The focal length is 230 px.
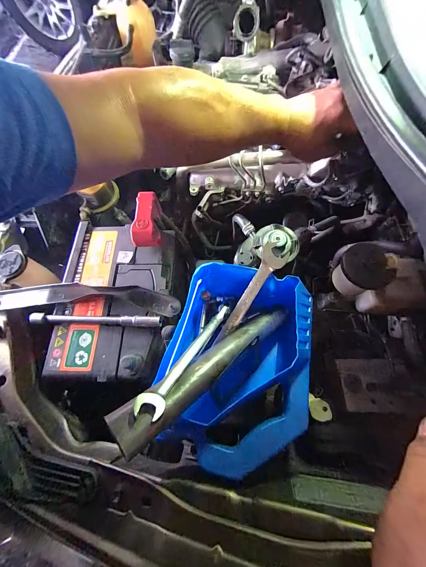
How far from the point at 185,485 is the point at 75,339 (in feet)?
0.79

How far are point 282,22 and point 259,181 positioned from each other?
0.47 meters

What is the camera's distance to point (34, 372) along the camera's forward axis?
0.36 m

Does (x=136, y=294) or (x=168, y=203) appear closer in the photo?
(x=136, y=294)

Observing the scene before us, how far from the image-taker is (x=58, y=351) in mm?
335

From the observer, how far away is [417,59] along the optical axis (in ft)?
0.71

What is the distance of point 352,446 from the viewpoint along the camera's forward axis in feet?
0.89

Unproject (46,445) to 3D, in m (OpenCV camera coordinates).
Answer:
(-0.192, 0.187, 0.268)

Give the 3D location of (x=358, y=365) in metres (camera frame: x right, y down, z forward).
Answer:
(0.191, 0.108, 0.306)

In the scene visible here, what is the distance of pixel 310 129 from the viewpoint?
0.32m

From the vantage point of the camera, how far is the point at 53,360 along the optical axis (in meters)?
0.33

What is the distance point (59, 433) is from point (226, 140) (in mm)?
432

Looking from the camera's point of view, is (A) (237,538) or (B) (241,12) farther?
(B) (241,12)

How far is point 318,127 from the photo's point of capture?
12.47 inches

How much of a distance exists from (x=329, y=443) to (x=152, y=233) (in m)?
0.37

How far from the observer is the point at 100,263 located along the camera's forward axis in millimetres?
385

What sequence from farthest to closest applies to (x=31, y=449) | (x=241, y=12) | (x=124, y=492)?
(x=241, y=12) > (x=31, y=449) > (x=124, y=492)

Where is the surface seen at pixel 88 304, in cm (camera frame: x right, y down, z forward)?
(-19.2, 3.3, 35.8)

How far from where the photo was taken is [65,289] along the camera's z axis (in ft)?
1.21

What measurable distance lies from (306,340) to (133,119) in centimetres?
29.4

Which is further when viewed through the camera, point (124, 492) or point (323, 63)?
point (323, 63)

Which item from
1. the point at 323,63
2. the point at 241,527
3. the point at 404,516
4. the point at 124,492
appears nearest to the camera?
the point at 404,516

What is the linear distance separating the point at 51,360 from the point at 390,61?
0.54 m
